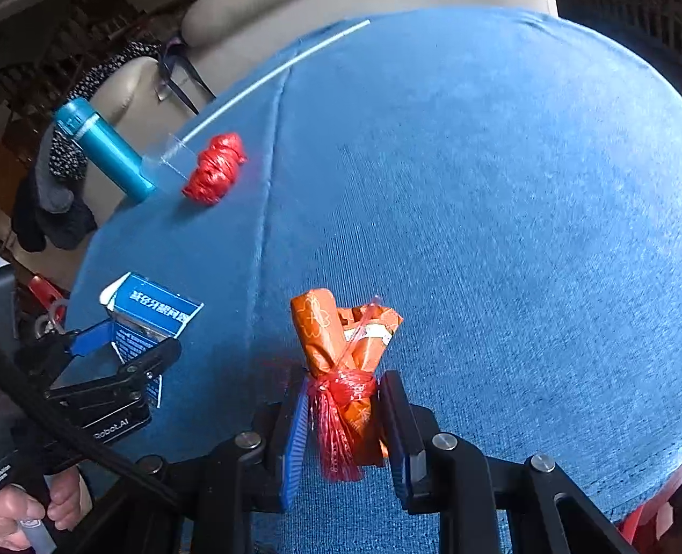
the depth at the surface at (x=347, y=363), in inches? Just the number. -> 4.3
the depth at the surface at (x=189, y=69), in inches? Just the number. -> 25.4
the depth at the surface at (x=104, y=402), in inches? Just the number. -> 5.3
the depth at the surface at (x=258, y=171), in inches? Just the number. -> 12.4
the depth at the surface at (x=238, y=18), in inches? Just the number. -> 21.2
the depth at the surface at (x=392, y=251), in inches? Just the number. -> 7.3
